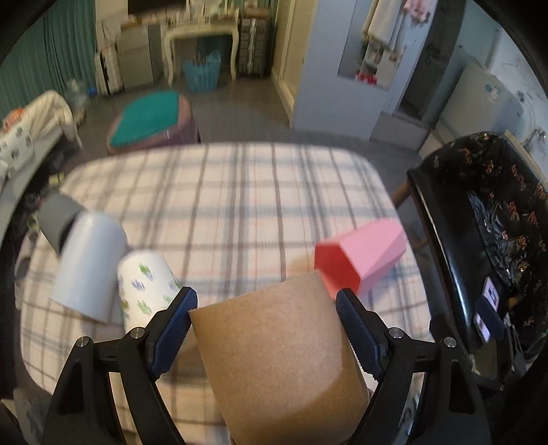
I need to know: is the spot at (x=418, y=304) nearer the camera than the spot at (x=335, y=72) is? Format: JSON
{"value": true}
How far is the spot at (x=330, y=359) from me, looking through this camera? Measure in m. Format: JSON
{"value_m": 0.075}
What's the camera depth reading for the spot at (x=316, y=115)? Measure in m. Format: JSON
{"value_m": 1.182}
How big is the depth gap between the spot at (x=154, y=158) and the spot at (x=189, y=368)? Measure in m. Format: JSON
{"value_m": 0.135}
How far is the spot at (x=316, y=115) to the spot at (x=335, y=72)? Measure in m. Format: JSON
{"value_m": 0.333}
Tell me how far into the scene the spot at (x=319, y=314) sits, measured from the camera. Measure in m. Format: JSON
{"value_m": 0.090}
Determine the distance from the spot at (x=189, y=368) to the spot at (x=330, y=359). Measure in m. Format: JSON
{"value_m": 0.149}
